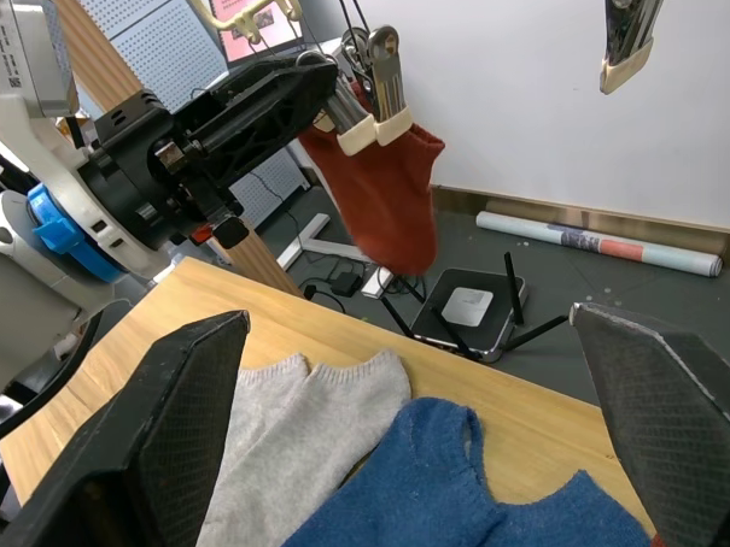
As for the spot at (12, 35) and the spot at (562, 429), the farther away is the spot at (562, 429).
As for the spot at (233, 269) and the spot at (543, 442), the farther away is the spot at (233, 269).
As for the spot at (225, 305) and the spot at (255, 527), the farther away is the spot at (225, 305).
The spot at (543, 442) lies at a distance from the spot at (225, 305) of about 36.4 cm.
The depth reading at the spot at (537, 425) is 29.4 cm.
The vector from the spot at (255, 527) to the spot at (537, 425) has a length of 19.6 cm.
